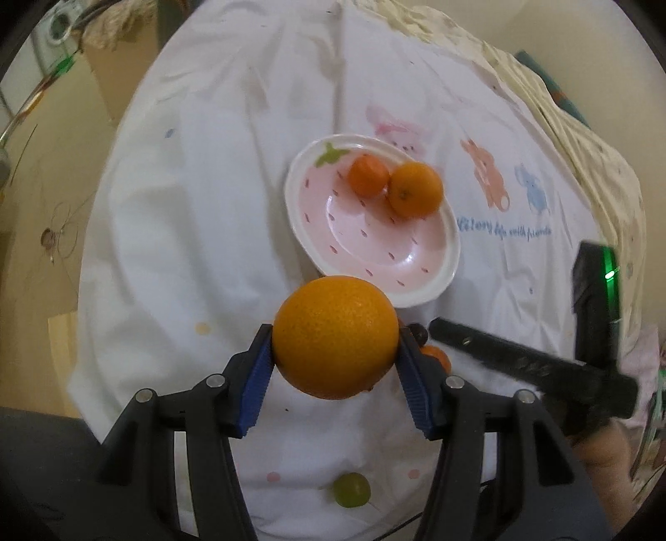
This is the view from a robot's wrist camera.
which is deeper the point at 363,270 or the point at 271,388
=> the point at 363,270
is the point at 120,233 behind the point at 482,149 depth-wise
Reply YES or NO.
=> NO
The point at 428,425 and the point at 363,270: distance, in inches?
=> 7.2 in
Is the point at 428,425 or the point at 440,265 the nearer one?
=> the point at 428,425
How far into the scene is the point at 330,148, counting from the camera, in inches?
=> 9.9 in
